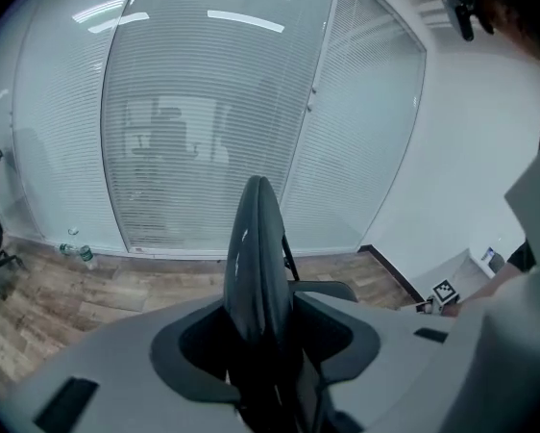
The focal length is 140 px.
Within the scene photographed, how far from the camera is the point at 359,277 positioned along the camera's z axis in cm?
125.3

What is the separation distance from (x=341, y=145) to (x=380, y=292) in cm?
139.2

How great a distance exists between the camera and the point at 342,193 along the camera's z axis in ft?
3.643

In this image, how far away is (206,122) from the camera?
2.121 feet

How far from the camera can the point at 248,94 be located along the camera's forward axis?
0.630m

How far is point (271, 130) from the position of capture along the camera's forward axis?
0.752 m

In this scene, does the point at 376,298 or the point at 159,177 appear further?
the point at 376,298

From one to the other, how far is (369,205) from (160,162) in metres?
1.715

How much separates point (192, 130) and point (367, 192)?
4.676 ft

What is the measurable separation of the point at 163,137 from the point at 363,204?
5.280 feet

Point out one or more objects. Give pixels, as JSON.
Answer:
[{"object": "backrest", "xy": [257, 258]}]

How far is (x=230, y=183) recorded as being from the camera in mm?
842

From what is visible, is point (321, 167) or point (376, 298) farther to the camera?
point (376, 298)

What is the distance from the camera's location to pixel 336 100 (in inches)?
28.81

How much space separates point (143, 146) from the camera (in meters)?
0.597

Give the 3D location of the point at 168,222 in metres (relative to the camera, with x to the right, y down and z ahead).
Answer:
(-0.671, 0.035, 0.843)

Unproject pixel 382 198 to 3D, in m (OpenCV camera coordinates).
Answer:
(1.186, -0.200, 1.311)

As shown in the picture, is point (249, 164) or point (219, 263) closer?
point (249, 164)
